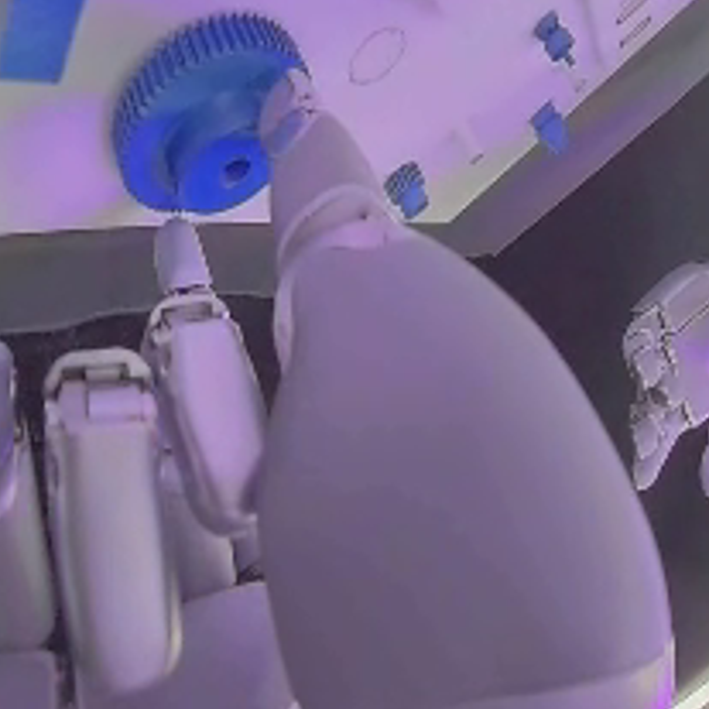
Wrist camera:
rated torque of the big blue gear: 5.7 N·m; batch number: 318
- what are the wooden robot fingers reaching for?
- they're not wooden, they look smooth and pale, and they're at a blue gear
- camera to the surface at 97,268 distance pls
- 17.8 centimeters.
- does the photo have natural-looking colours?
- no, the whole image has a strong purple tint.
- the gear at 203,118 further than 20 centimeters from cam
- No.
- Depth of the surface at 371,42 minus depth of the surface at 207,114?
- 3.7 centimeters.
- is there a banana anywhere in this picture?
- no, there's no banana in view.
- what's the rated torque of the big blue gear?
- the big blue gear is rated for 5.7 N·m.
